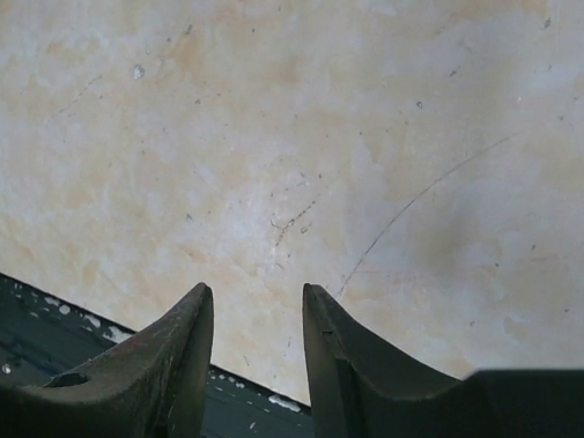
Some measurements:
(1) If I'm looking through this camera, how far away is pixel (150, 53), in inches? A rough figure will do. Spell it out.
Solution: Ten inches
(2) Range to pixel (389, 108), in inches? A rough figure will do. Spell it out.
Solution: Eight inches
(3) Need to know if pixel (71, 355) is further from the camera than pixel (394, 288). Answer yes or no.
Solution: Yes
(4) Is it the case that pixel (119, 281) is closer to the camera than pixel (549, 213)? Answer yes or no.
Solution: No
